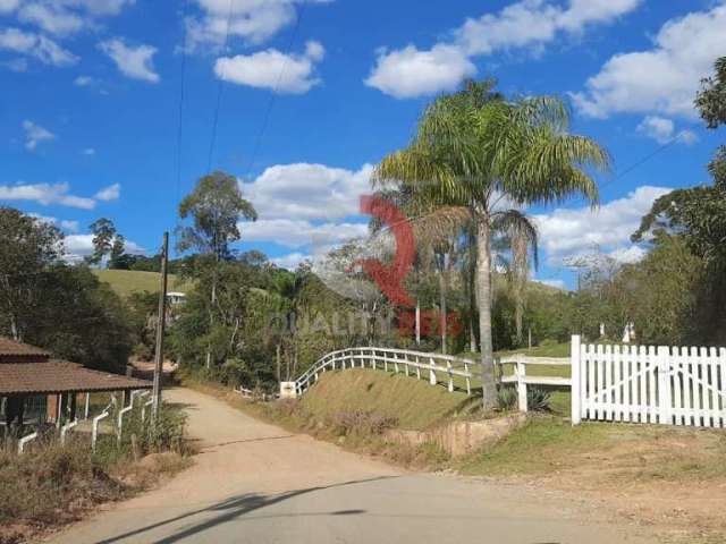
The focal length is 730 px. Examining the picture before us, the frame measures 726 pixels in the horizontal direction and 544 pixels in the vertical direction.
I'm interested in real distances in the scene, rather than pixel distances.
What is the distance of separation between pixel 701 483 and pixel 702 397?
12.6 feet

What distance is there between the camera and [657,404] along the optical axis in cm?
1342

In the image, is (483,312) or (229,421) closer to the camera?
(483,312)

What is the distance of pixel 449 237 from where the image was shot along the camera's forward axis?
16688mm

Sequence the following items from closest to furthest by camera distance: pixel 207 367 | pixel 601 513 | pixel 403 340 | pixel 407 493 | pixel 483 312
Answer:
pixel 601 513
pixel 407 493
pixel 483 312
pixel 403 340
pixel 207 367

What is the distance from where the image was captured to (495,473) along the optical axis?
12734 millimetres

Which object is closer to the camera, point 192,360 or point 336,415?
point 336,415

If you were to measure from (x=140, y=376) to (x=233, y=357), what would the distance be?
1969 cm

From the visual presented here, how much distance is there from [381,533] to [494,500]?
251cm

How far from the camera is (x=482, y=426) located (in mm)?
15102

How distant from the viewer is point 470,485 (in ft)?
37.6

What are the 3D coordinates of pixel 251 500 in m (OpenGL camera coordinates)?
(-1.73, -3.54, -11.36)

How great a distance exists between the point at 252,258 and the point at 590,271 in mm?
27150

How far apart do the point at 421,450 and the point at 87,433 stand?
991 centimetres

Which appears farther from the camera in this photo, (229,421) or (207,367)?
(207,367)

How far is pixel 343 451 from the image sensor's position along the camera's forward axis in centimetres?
2175

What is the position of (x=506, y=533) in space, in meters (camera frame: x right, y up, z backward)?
(1.46, -2.66, -7.46)

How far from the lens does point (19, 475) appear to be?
11.4 meters

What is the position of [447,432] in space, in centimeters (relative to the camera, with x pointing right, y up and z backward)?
(188, -357, -1630)

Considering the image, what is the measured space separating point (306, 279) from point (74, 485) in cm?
3947

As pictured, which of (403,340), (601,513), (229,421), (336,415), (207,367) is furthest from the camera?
(207,367)

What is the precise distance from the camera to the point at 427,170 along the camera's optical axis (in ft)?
54.8

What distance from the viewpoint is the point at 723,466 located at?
33.5 feet
